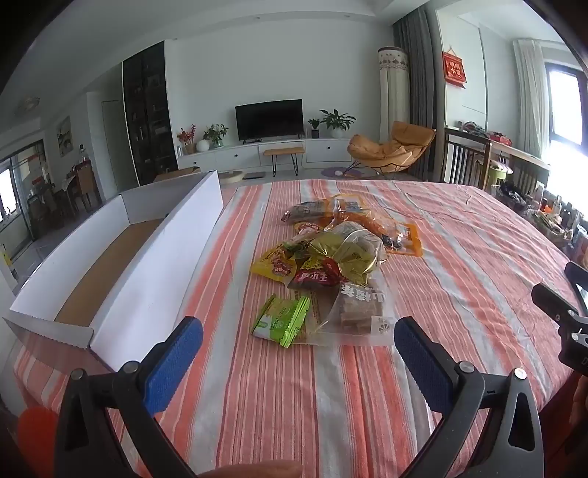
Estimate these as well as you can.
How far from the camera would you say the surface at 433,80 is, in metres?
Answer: 1.575
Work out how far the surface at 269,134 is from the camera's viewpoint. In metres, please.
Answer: 2.619
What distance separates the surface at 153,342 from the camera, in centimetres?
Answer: 18.8
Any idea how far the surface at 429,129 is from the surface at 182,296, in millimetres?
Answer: 2359
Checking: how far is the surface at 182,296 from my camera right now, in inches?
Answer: 11.2
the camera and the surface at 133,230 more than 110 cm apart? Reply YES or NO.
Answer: NO
